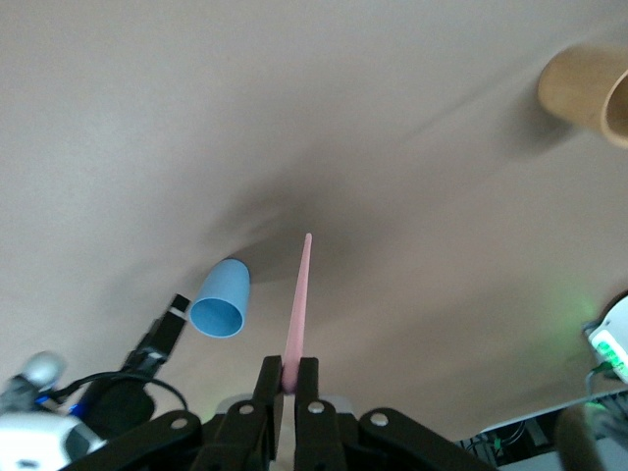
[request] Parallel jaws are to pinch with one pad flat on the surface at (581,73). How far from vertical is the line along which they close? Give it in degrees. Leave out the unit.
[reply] 89
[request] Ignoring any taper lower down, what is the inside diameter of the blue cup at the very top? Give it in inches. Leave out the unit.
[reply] 2.7
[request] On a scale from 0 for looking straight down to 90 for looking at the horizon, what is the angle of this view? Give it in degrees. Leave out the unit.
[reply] 31
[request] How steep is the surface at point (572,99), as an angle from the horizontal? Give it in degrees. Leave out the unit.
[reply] 90
